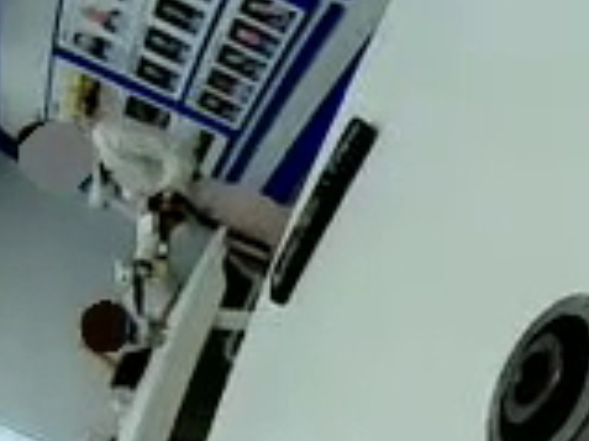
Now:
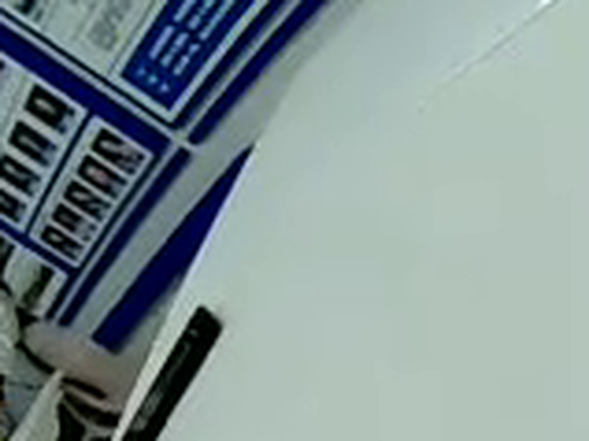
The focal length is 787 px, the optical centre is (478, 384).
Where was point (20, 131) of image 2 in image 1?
[164, 3]
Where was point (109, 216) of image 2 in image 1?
[265, 75]
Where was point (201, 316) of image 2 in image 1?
[356, 126]
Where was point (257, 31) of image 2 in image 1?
out of view
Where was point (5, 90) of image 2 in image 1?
out of view
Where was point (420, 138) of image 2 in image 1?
out of view
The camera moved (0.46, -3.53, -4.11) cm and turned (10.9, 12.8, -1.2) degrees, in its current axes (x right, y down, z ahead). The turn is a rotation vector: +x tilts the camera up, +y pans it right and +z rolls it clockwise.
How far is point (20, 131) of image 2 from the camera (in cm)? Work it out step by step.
In image 1: (164, 3)
Lens distortion: too large to triangulate
Depth by eye ≈ 255.3 cm
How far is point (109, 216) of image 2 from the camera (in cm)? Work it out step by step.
In image 1: (265, 75)
Lens distortion: too large to triangulate
Depth by eye ≈ 287.7 cm
